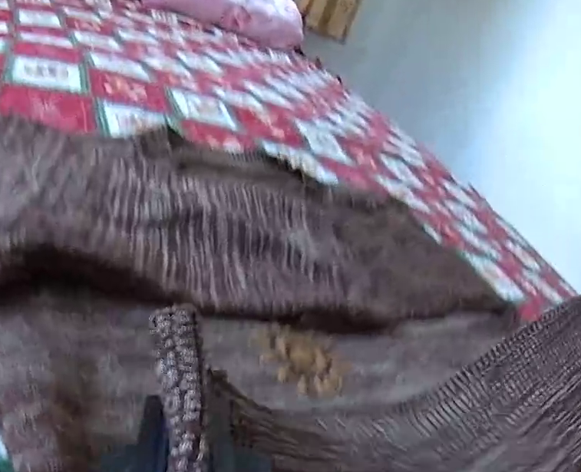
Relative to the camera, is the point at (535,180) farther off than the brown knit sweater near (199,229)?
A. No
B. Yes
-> B.
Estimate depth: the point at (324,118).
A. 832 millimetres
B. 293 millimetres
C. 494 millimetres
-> A.
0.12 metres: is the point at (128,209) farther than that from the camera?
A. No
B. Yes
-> B.
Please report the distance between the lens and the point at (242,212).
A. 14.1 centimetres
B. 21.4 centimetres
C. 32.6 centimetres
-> C.
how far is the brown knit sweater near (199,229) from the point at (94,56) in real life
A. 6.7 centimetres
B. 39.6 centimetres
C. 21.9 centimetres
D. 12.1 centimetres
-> B.
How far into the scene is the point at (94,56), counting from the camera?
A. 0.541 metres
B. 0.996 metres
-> A.
